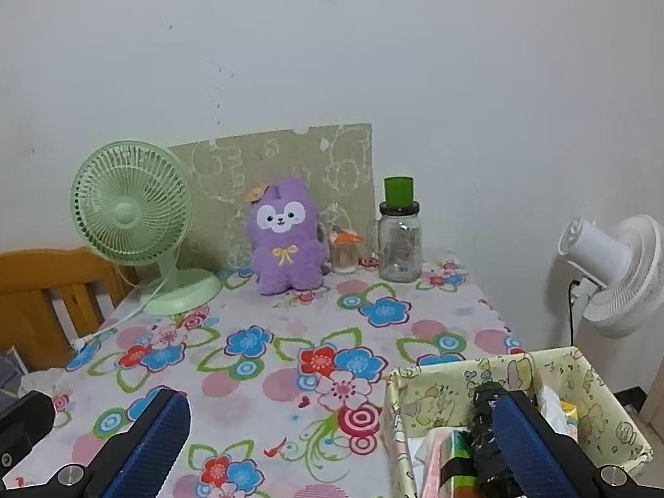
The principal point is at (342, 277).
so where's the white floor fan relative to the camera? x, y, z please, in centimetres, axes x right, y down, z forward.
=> (61.8, -4.4, 65.1)
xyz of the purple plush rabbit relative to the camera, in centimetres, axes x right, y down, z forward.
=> (-10.7, -12.1, 70.1)
